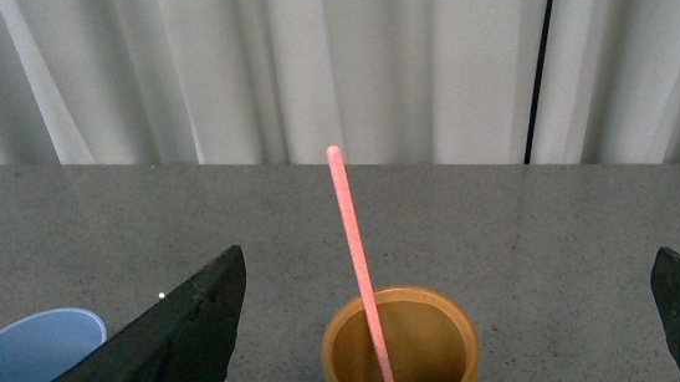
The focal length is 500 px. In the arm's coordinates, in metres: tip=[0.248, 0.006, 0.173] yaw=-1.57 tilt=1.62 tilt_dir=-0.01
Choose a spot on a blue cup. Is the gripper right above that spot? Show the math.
Blue cup: pixel (42, 345)
Going straight down, the gripper lands: below the image
Gap right in the image ≈ -0.231 m
Gap up in the image ≈ 0.135 m
Image right, in the arm's axes = (cos(yaw), sin(yaw)) = (cos(-1.57), sin(-1.57)) = (0.001, -1.000)
Image up, in the arm's axes = (-sin(yaw), cos(yaw)) = (1.000, 0.001)
Move = gap right × image right + gap up × image up = -0.231 × (0.001, -1.000) + 0.135 × (1.000, 0.001) = (0.135, 0.231) m
New position = tip + move = (0.248, 0.006) + (0.135, 0.231) = (0.383, 0.237) m
Distance to move = √(0.135² + 0.231²) = 0.268 m
Lined up (within 0.02 m)? 0.268 ≥ 0.02, so no
